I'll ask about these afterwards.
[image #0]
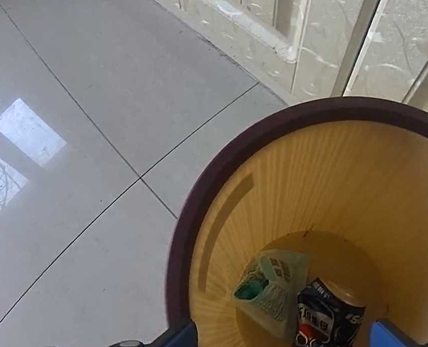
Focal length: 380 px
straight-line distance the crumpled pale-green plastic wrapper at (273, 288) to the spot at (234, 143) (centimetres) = 22.3
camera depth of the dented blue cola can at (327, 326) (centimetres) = 38.1
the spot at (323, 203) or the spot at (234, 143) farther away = spot at (323, 203)
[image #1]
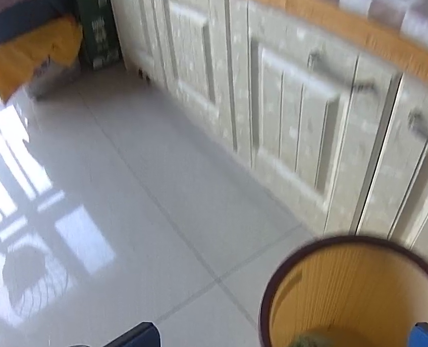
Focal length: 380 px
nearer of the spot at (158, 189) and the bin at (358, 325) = bin at (358, 325)
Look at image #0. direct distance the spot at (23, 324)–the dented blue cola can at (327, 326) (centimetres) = 41.2
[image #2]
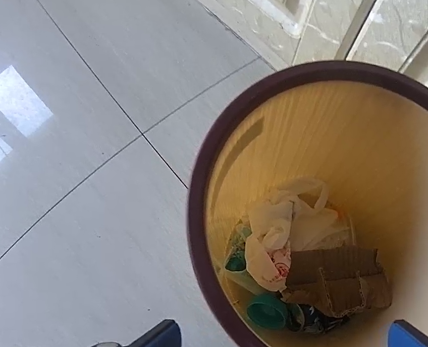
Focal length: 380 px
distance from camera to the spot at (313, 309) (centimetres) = 39.8
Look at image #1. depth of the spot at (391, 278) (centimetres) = 46.6
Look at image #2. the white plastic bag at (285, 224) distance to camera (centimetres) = 39.6
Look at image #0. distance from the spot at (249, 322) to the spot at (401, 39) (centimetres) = 32.3
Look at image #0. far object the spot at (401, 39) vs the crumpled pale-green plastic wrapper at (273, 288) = crumpled pale-green plastic wrapper at (273, 288)
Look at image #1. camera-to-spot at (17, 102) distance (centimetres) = 136.5
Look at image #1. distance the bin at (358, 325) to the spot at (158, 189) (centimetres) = 56.1
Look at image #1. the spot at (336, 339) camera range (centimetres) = 57.4
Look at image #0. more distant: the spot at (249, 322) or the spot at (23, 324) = spot at (23, 324)
